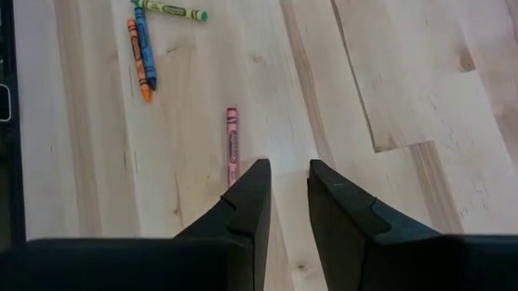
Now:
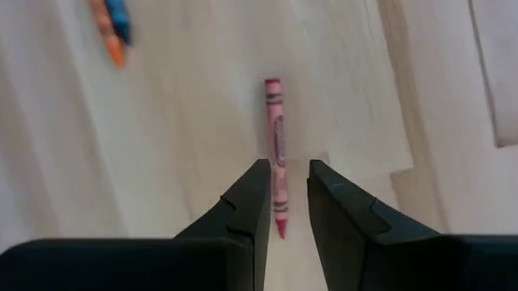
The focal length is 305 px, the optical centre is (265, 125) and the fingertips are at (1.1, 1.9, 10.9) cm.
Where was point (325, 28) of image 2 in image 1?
[264, 78]
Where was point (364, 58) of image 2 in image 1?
[287, 95]
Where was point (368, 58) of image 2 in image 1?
[290, 95]
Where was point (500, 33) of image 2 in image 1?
[371, 79]
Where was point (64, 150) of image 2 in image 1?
[109, 155]
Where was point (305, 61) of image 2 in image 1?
[251, 98]
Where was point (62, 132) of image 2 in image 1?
[109, 143]
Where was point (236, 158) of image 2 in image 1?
[208, 158]
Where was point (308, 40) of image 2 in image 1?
[254, 85]
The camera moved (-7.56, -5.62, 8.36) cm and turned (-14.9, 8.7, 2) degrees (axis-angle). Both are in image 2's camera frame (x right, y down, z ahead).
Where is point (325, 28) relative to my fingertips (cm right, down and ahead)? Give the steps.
Match in image 1: (264, 78)
Lens distortion: small
Without the rotation = (264, 78) rotated by (14.9, -8.7, -2) degrees = (212, -9)
Disparity in x = 212 - 325 = -113 px
Pixels from centre = 212 - 265 = -53 px
Depth = (focal length * move right - pixels from centre * move ahead) / disparity = (305 * (-7.56) - (-53) * 8.36) / (-113) = (-2305.8 - (-443.08)) / (-113) = -1862.72 / (-113) = 16.5 cm
Right of the camera = (x - centre x) * depth / focal length = (325 - 265) * 16.5 / 305 = 3.2 cm
Down from the camera = (y - centre y) * depth / focal length = (28 - 125) * 16.5 / 305 = -5.2 cm
From the fingertips = (right, down, depth) - fingertips = (3.2, -5.2, 16.5) - (1.1, 1.9, 10.9) = (2.1, -7.1, 5.6) cm
Between the fingers? no
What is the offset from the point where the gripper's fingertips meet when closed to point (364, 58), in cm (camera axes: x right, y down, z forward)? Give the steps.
Match in image 1: (287, 95)
Lens distortion: small
Without the rotation = (287, 95) rotated by (14.9, -8.7, -2) degrees = (238, 11)
Disparity in x = 238 - 364 = -126 px
Pixels from centre = 238 - 265 = -27 px
Depth = (focal length * move right - pixels from centre * move ahead) / disparity = (305 * (-7.56) - (-27) * 8.36) / (-126) = (-2305.8 - (-225.72)) / (-126) = -2080.08 / (-126) = 16.5 cm
Right of the camera = (x - centre x) * depth / focal length = (364 - 265) * 16.5 / 305 = 5.4 cm
Down from the camera = (y - centre y) * depth / focal length = (58 - 125) * 16.5 / 305 = -3.6 cm
From the fingertips = (right, down, depth) - fingertips = (5.4, -3.6, 16.5) - (1.1, 1.9, 10.9) = (4.3, -5.5, 5.6) cm
Between the fingers? no
